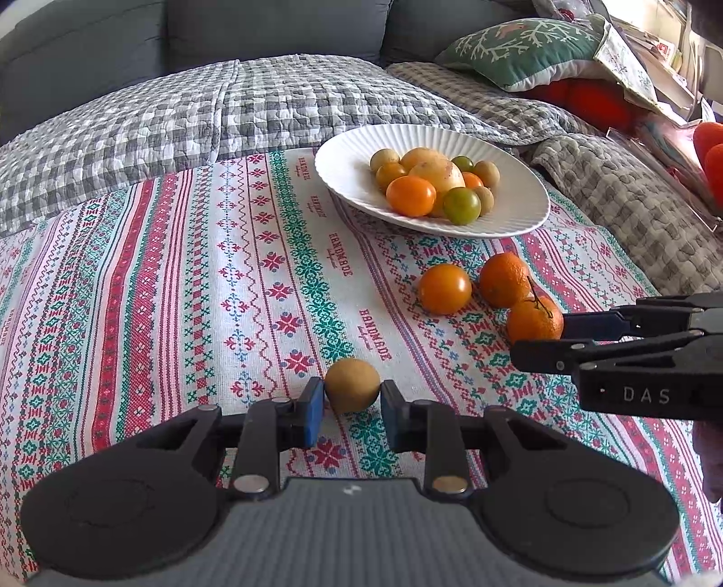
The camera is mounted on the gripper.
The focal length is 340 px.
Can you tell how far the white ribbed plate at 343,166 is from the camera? 285 mm
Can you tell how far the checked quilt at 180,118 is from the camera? 308 mm
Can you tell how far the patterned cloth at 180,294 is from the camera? 210 mm
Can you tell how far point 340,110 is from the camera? 354 mm
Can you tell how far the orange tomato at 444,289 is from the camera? 203 mm
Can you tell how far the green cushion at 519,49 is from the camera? 396 mm
